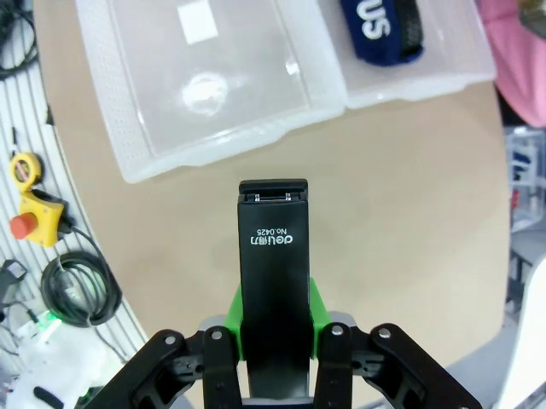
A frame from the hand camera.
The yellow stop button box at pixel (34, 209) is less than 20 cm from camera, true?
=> No
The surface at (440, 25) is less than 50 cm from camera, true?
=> Yes
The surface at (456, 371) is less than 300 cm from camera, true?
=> Yes
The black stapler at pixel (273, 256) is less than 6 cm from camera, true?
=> No
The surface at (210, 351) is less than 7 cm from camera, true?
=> No
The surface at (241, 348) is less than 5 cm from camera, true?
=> No
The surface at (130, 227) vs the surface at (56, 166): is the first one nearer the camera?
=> Yes
